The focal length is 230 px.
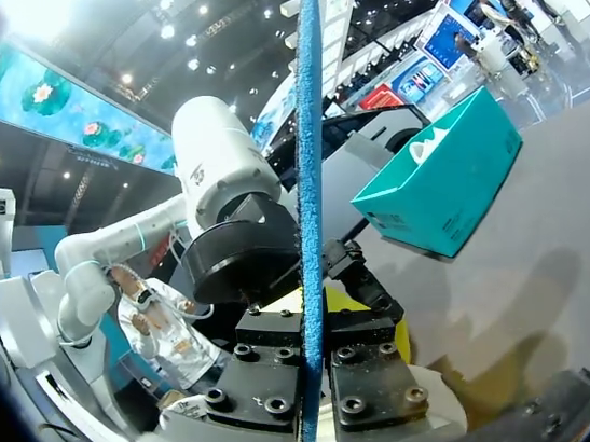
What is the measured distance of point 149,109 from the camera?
4.729 metres

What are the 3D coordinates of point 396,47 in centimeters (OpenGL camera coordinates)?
(325.0, 573.0, -541.8)

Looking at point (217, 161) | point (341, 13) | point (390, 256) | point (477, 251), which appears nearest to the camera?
point (217, 161)

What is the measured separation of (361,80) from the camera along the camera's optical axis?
20.421 feet

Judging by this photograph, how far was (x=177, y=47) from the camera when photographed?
12.692 ft

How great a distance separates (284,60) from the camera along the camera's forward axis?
5.604m

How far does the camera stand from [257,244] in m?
0.138

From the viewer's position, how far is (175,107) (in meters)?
5.081

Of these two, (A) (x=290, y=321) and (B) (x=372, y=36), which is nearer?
(A) (x=290, y=321)

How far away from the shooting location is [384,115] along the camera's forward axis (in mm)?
2479

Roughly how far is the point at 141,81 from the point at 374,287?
6.674 metres

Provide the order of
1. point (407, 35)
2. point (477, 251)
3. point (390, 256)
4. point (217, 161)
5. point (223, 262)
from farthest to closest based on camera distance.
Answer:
point (407, 35) > point (390, 256) > point (477, 251) > point (217, 161) > point (223, 262)

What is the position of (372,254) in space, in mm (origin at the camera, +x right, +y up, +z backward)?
(209, -94, -593)

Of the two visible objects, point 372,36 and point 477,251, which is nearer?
point 477,251

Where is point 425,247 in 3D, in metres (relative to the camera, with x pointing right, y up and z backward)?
(0.229, -0.050, -0.357)

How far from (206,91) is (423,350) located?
6752 mm

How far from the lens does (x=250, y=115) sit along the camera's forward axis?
6.173m

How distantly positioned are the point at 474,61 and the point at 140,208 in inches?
380.68

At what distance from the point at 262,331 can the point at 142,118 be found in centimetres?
686.7

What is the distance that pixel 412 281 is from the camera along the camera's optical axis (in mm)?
333

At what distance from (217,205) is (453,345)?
10.72 inches

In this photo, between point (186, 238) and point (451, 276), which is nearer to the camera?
point (451, 276)

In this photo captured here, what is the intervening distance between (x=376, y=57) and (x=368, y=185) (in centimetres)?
782.8
